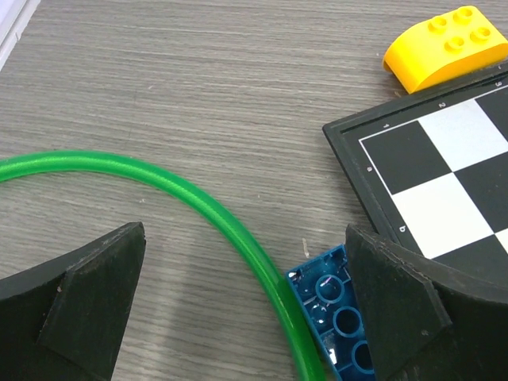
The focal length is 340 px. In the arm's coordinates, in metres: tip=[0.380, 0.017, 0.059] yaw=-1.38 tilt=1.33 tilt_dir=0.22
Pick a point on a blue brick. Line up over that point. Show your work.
Blue brick: pixel (319, 279)
Going straight down, the gripper lands at: (250, 255)
Error right in the image ≈ 0.033 m
Error up in the image ≈ -0.017 m
Image right, in the arm's axes = (cos(yaw), sin(yaw)) = (cos(-1.38), sin(-1.38)) = (0.190, -0.982)
Image up, in the arm's axes = (-sin(yaw), cos(yaw)) = (0.982, 0.190)
Move = error right × image right + error up × image up = 0.033 × (0.190, -0.982) + (-0.017) × (0.982, 0.190) = (-0.010, -0.036) m
Target = tip + move = (0.380, 0.017) + (-0.010, -0.036) = (0.370, -0.019) m
Length of the move = √((-0.010)² + (-0.036)²) = 0.037 m
Already lined up (within 0.02 m)? 0.037 ≥ 0.02, so no
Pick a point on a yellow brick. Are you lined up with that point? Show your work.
Yellow brick: pixel (452, 44)
Going straight down, the gripper lands at: (250, 255)
Error right in the image ≈ 0.115 m
Error up in the image ≈ 0.106 m
Image right, in the arm's axes = (cos(yaw), sin(yaw)) = (cos(-1.38), sin(-1.38)) = (0.190, -0.982)
Image up, in the arm's axes = (-sin(yaw), cos(yaw)) = (0.982, 0.190)
Move = error right × image right + error up × image up = 0.115 × (0.190, -0.982) + 0.106 × (0.982, 0.190) = (0.126, -0.093) m
Target = tip + move = (0.380, 0.017) + (0.126, -0.093) = (0.506, -0.076) m
Length of the move = √(0.126² + (-0.093)²) = 0.157 m
Lined up (within 0.02 m)? 0.157 ≥ 0.02, so no
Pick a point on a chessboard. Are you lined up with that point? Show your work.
Chessboard: pixel (462, 158)
Going straight down, the gripper lands at: (250, 255)
Error right in the image ≈ 0.113 m
Error up in the image ≈ 0.045 m
Image right, in the arm's axes = (cos(yaw), sin(yaw)) = (cos(-1.38), sin(-1.38)) = (0.190, -0.982)
Image up, in the arm's axes = (-sin(yaw), cos(yaw)) = (0.982, 0.190)
Move = error right × image right + error up × image up = 0.113 × (0.190, -0.982) + 0.045 × (0.982, 0.190) = (0.066, -0.102) m
Target = tip + move = (0.380, 0.017) + (0.066, -0.102) = (0.446, -0.085) m
Length of the move = √(0.066² + (-0.102)²) = 0.121 m
Lined up (within 0.02 m)? 0.121 ≥ 0.02, so no
